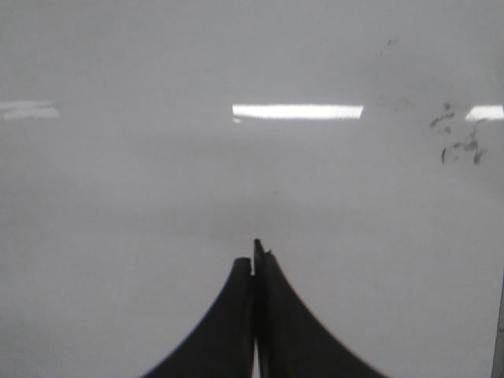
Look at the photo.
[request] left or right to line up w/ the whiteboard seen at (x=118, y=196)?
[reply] Left.
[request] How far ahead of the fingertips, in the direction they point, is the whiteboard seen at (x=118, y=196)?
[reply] 9.9 inches.
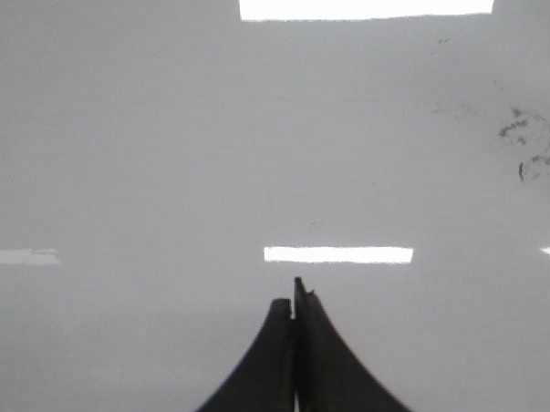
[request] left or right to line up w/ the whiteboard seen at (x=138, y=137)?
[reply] Left.
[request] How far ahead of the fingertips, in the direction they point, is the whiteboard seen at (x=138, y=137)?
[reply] 9.9 inches.
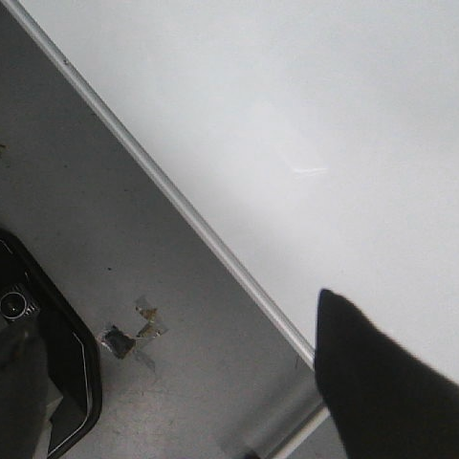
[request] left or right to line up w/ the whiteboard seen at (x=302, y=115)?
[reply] Right.
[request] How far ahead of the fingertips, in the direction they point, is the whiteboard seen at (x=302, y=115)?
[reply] 9.1 inches.
